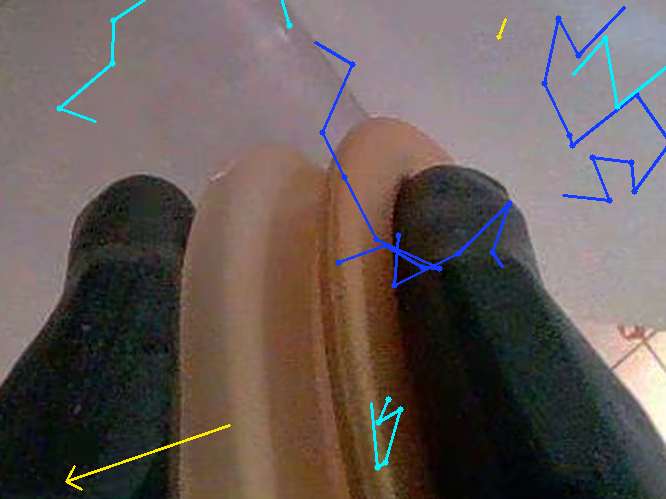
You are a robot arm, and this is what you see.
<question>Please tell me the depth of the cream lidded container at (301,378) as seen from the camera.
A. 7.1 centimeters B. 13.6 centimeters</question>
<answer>A.</answer>
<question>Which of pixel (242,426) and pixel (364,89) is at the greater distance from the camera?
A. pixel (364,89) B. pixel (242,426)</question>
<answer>A.</answer>
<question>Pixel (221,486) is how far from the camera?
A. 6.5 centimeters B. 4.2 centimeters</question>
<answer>A.</answer>
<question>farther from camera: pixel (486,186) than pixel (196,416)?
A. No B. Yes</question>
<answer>B.</answer>
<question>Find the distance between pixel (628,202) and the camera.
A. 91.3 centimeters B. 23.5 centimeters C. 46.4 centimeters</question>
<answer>C.</answer>
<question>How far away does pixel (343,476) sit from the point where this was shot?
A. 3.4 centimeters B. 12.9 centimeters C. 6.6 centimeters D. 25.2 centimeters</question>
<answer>C.</answer>
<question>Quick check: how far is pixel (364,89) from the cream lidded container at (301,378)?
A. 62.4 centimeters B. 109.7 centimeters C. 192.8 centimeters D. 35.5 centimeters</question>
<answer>A.</answer>
